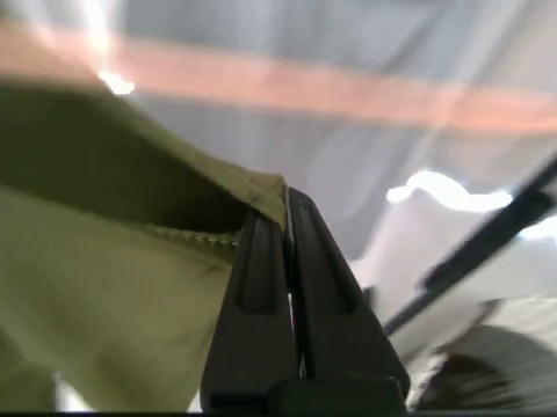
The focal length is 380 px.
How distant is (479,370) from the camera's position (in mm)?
886

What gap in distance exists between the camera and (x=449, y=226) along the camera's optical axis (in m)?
1.26

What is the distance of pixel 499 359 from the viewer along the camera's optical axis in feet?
2.76

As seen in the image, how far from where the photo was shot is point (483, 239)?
53.2 cm

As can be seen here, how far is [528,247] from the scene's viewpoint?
1.35 m

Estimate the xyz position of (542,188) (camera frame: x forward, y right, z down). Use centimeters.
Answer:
(43.4, 28.9, -2.2)

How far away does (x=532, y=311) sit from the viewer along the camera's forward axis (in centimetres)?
69.0

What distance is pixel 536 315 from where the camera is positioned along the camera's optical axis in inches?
27.64

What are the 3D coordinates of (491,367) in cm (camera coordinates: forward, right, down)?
(86.5, 47.0, 35.4)

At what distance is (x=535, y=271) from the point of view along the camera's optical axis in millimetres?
1329

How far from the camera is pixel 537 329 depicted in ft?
2.41
